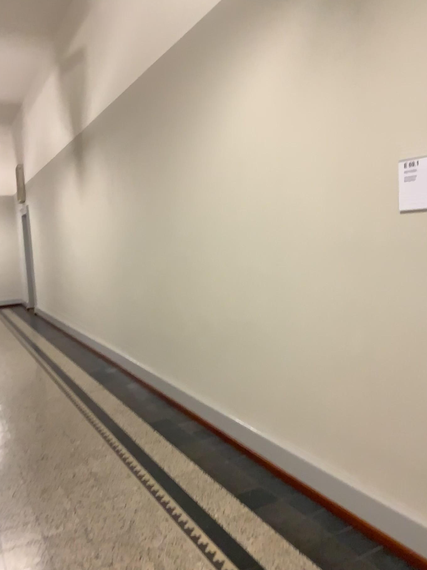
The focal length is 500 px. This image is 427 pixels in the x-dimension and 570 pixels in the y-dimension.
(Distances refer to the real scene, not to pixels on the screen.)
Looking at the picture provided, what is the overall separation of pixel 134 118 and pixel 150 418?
112 inches

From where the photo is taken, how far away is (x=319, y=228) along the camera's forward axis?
8.42 ft

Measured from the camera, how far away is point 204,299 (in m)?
3.76

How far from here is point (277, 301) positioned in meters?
2.95

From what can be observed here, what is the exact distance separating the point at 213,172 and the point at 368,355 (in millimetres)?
1769

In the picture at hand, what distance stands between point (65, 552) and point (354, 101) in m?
2.54

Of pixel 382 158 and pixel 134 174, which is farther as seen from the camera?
pixel 134 174

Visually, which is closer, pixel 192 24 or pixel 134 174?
pixel 192 24

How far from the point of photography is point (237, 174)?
10.6 feet

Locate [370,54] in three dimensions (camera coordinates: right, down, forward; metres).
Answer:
(0.68, -1.00, 2.16)

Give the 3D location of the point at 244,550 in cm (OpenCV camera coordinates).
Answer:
(15, 126, 237)

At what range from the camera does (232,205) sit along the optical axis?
3.30 metres

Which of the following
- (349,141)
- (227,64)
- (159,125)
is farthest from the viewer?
(159,125)

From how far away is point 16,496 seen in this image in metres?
3.05

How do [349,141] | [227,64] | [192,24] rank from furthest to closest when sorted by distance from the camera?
[192,24] → [227,64] → [349,141]

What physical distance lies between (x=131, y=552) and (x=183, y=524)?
1.05 feet

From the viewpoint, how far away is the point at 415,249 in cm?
204

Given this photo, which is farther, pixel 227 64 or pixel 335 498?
pixel 227 64

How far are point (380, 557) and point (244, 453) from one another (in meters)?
1.27

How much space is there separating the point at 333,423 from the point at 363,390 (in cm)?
33

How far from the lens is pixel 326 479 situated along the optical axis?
263cm

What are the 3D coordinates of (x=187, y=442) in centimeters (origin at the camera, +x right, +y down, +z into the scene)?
(-19, 117, 371)

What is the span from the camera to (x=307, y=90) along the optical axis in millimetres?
2551
